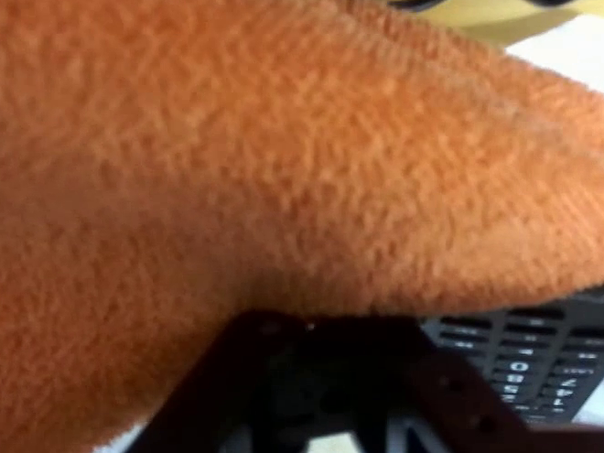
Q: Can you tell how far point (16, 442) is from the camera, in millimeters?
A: 137 mm
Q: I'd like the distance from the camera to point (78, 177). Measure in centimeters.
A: 11.1 cm
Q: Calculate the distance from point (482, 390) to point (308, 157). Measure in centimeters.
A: 4.4 cm
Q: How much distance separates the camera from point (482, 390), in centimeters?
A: 9.2 cm
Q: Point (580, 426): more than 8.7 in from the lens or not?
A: no
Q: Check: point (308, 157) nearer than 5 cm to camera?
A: no
